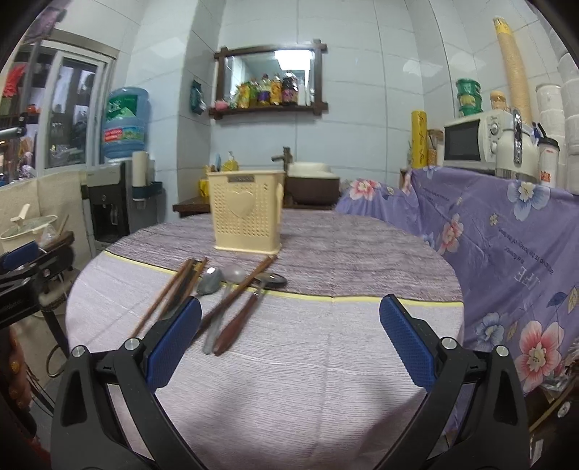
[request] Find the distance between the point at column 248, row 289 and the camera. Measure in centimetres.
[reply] Around 29.9 centimetres.
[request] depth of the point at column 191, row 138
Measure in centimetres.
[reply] Around 113.7 centimetres.
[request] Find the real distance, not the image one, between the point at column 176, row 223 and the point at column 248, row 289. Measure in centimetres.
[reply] Around 46.5 centimetres.
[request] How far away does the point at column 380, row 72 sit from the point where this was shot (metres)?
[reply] Around 1.120 metres.
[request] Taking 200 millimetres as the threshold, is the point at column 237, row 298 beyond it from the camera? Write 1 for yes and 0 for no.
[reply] 1
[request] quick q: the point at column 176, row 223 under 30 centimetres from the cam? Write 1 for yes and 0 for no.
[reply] 0
